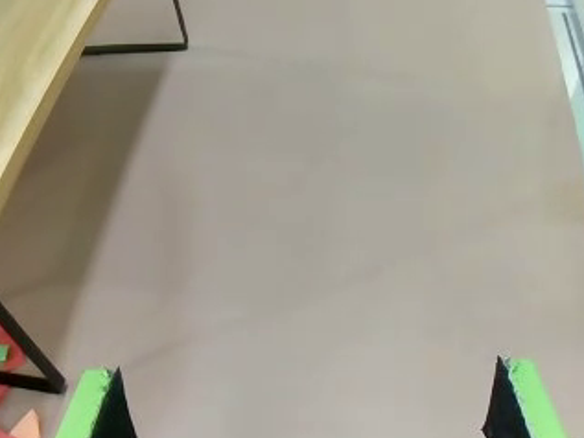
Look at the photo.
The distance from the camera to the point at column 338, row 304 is 19 inches.
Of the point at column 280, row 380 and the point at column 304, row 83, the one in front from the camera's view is the point at column 280, row 380.
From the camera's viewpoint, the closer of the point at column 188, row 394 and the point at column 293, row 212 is the point at column 188, row 394.
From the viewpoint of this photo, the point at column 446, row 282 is 19 inches away.
